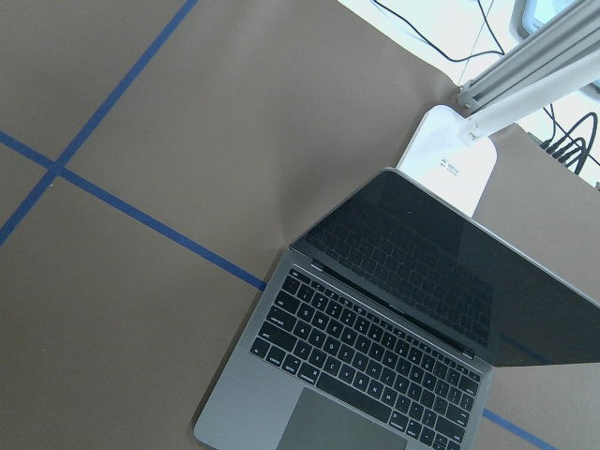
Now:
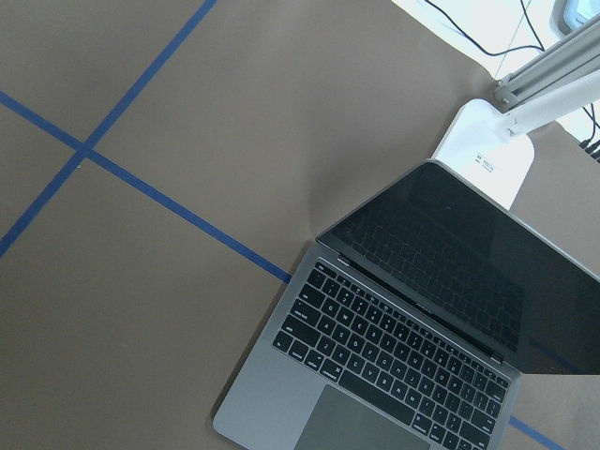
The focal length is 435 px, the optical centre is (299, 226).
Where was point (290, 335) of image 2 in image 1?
[267, 341]
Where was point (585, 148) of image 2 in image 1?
[546, 148]
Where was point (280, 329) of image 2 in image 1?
[257, 336]
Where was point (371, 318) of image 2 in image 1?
[346, 321]
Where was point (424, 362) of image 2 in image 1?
[398, 361]
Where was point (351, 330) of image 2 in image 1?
[326, 333]
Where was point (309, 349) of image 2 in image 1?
[286, 354]
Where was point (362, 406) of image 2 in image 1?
[340, 407]
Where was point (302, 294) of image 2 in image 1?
[277, 301]
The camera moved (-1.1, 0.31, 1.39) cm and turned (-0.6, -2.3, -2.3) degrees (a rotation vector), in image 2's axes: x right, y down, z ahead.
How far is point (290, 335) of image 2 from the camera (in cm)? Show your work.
Match in image 1: (267, 341)
Lens distortion: small
Without the rotation = (267, 341) rotated by (0.6, 2.3, 2.3) degrees = (280, 335)
Disparity in x = 280 - 290 = -10 px
Pixels from centre = 280 - 299 = -19 px
Depth = (focal length × move right - pixels from centre × move ahead) / disparity = (435 × (-1.1) - (-19) × 1.39) / (-10) = (-478.5 - (-26.41)) / (-10) = -452.09 / (-10) = 45.2 cm
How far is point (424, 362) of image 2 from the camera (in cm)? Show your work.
Match in image 1: (398, 361)
Lens distortion: small
Without the rotation = (398, 361) rotated by (0.6, 2.3, 2.3) degrees = (411, 362)
Disparity in x = 411 - 424 = -13 px
Pixels from centre = 411 - 299 = 112 px
Depth = (focal length × move right - pixels from centre × move ahead) / disparity = (435 × (-1.1) - 112 × 1.39) / (-13) = (-478.5 - 155.68) / (-13) = -634.18 / (-13) = 48.8 cm
